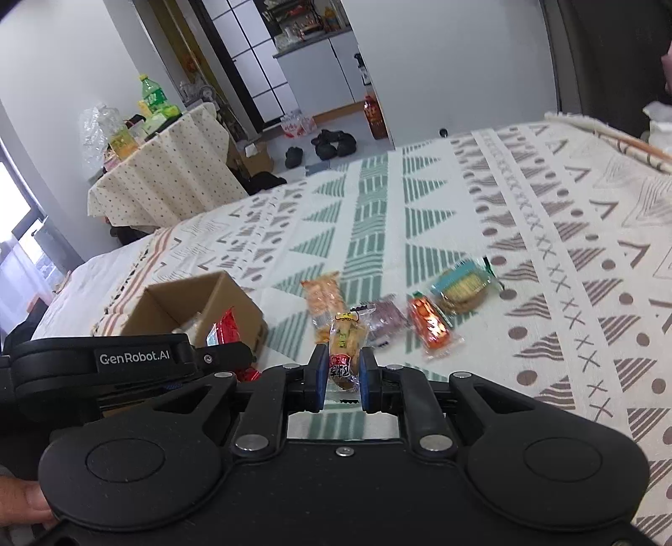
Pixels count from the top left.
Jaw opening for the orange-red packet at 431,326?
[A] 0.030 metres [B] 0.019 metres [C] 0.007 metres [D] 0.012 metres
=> A
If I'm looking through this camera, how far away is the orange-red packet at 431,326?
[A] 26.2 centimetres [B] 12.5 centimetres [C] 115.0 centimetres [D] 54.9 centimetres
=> A
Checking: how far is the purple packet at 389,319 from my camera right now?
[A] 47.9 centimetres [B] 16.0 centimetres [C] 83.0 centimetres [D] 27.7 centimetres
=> D
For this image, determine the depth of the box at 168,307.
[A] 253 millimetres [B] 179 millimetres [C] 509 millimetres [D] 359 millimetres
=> D
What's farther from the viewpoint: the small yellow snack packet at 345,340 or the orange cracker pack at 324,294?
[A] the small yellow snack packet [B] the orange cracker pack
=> B
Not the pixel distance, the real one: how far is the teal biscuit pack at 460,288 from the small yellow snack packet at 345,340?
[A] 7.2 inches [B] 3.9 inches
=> A
